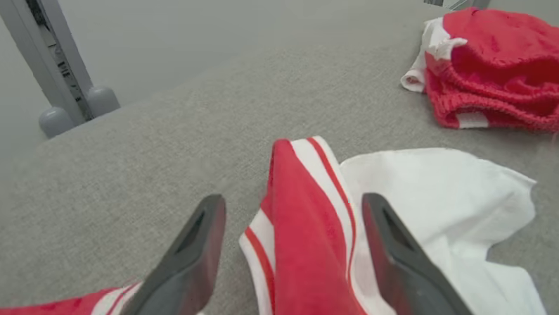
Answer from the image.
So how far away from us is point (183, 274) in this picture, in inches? about 3.1in
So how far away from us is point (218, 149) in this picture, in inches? about 8.7in
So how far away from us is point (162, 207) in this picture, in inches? about 7.3in
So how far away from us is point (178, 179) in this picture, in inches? about 7.8in
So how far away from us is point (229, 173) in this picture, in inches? about 8.2in
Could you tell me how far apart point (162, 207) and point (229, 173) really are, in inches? about 1.7in
